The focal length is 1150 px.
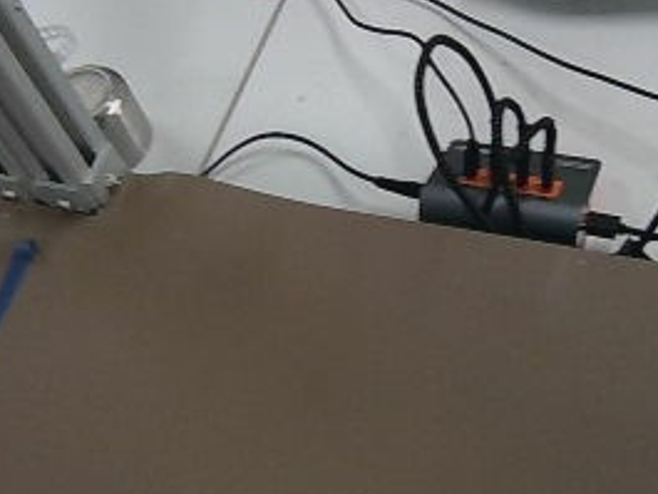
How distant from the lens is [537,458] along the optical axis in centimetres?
48.2

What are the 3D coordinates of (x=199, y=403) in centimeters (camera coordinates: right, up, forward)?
(-5.8, -7.1, 53.1)

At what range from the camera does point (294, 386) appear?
52.4cm

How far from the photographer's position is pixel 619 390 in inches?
19.23

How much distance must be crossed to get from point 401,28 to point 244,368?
317 millimetres

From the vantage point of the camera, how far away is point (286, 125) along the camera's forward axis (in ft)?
2.432

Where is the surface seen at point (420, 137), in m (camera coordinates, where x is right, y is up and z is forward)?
(0.058, 0.068, 0.713)

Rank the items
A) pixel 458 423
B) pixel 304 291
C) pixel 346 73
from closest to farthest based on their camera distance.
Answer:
1. pixel 458 423
2. pixel 304 291
3. pixel 346 73

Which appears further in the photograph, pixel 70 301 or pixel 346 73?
pixel 346 73

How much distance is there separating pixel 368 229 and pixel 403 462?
0.397ft

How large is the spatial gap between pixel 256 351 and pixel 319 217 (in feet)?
0.250

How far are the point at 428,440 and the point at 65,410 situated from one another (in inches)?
6.77

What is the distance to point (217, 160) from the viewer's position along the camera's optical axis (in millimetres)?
739

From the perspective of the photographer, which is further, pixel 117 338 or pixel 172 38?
pixel 172 38

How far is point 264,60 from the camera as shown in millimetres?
774

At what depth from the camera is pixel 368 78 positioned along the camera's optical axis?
0.747 meters

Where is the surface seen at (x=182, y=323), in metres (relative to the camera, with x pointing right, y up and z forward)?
(-0.069, -0.037, 0.555)

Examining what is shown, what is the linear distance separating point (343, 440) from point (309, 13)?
374 mm

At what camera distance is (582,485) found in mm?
472

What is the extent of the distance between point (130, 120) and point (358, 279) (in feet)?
0.573

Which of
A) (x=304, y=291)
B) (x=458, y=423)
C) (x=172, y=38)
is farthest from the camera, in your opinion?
(x=172, y=38)

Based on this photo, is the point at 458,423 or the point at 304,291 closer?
the point at 458,423

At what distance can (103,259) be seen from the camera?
0.585 meters
